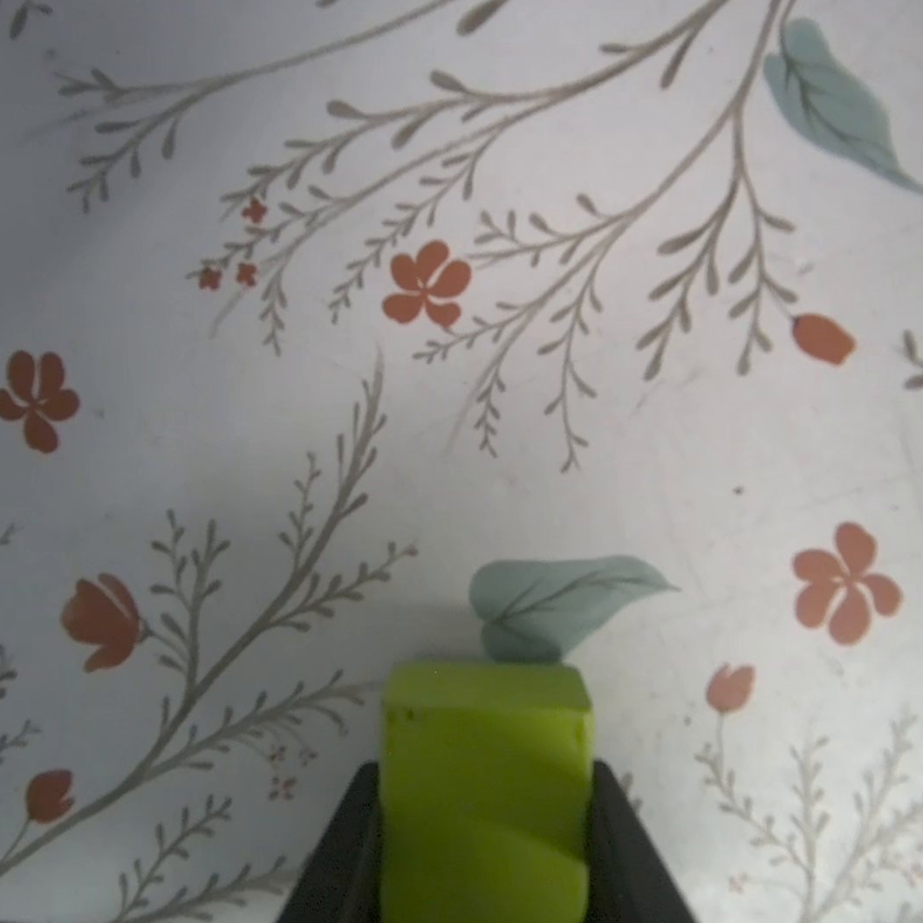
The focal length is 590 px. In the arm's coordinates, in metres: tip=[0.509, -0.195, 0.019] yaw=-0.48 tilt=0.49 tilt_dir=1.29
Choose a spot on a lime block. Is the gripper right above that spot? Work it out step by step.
Lime block: pixel (488, 852)
Going straight down, the gripper lands at: (476, 791)
Error right in the image ~ 0.004 m
Error up in the image ~ 0.000 m
Image right, in the arm's axes = (cos(yaw), sin(yaw)) = (cos(-0.48), sin(-0.48)) = (0.887, -0.462)
Image up, in the arm's axes = (-sin(yaw), cos(yaw)) = (0.462, 0.887)
Move = error right * image right + error up * image up = 0.004 * (0.887, -0.462) + 0.000 * (0.462, 0.887) = (0.004, -0.002) m
Target = tip + move = (0.509, -0.195) + (0.004, -0.002) = (0.513, -0.197) m
Length of the move = sqrt(0.004**2 + (-0.002)**2) = 0.004 m
Lined up (within 0.02 m)? 0.004 < 0.02, so yes
